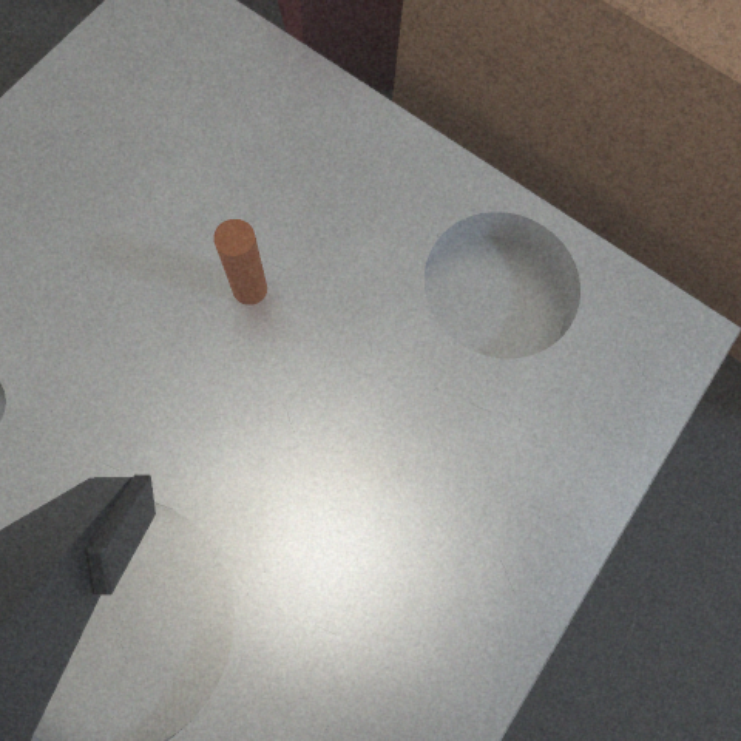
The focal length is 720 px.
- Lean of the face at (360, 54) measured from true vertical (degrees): 0°
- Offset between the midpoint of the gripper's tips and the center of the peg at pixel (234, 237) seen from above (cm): 6.0 centimetres
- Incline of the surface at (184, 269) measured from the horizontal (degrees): 0°
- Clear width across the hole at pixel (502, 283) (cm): 3.5 centimetres
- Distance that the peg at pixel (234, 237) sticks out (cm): 2.4 centimetres
